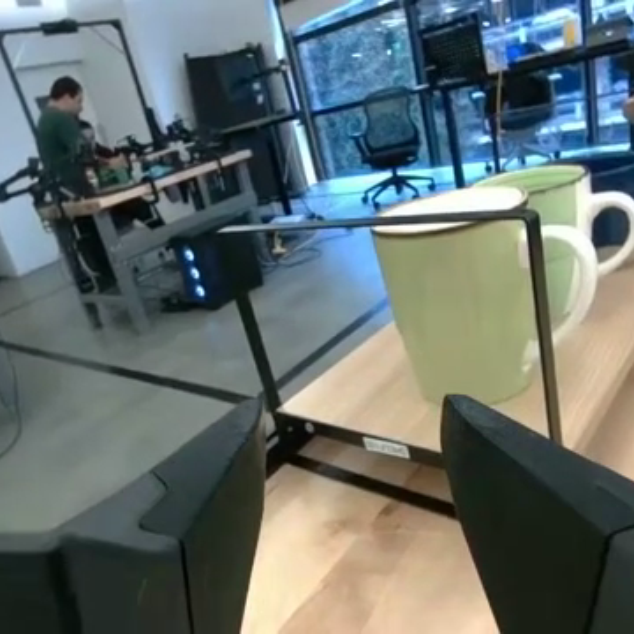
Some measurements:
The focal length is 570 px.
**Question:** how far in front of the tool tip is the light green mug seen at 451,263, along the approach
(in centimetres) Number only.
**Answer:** 21.2

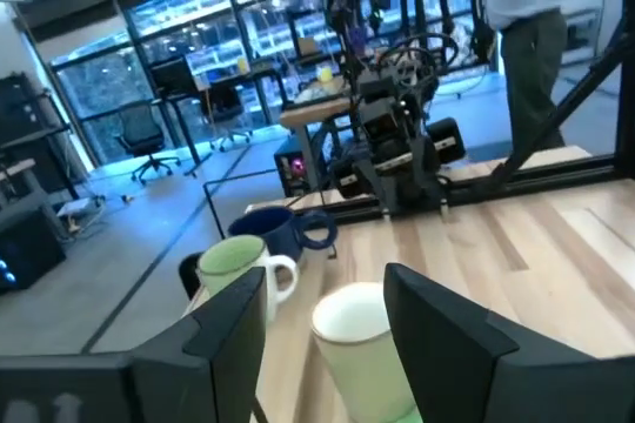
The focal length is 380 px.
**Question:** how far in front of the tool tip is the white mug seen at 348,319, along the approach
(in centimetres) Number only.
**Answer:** 21.2

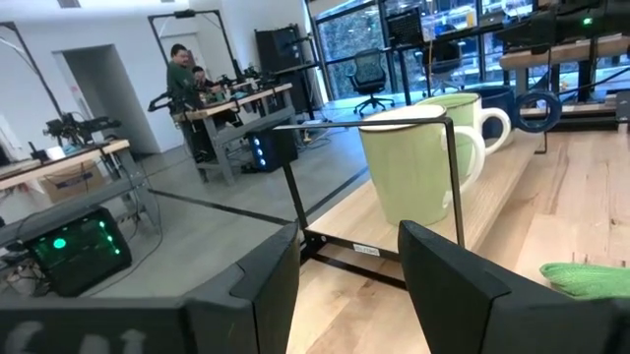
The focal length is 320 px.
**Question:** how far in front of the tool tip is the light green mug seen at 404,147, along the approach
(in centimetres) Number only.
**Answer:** 21.1

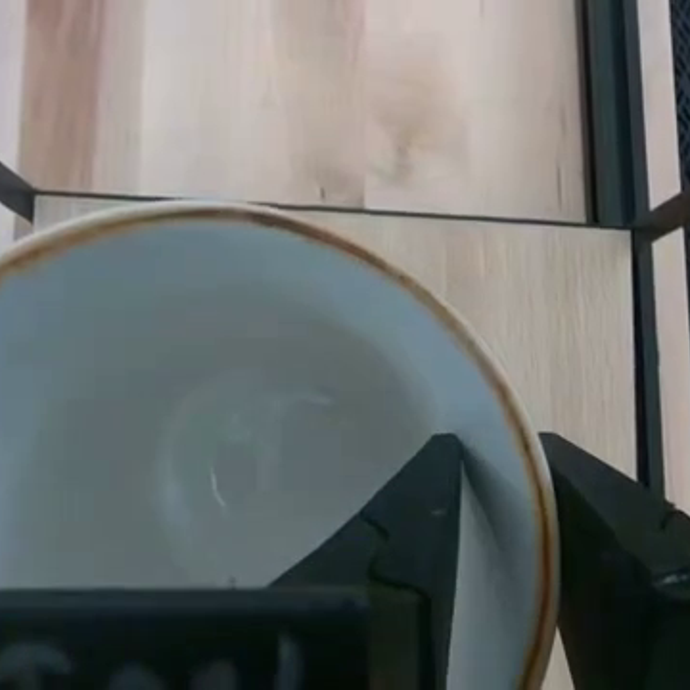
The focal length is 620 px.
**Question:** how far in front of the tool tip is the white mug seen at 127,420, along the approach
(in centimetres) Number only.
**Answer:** 1.8

